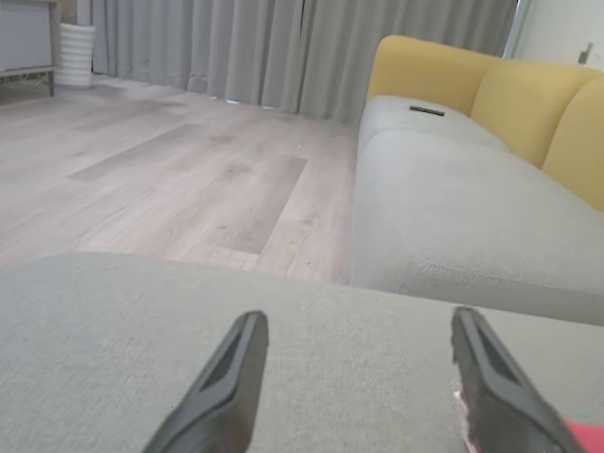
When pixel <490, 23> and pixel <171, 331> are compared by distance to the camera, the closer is pixel <171, 331>.
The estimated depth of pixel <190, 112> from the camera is 10 feet.
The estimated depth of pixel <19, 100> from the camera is 9 feet.
